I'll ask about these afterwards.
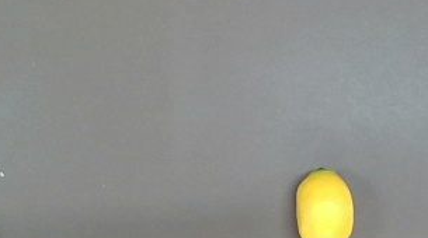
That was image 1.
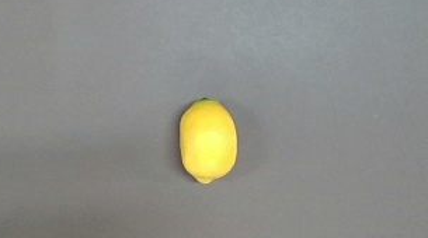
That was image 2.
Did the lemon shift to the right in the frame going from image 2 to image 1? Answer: Yes.
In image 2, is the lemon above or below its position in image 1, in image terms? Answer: Above.
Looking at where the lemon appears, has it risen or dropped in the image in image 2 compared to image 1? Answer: Risen.
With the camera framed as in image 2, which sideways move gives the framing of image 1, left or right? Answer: Left.
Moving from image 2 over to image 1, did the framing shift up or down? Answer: Up.
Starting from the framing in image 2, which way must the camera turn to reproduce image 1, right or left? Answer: Left.
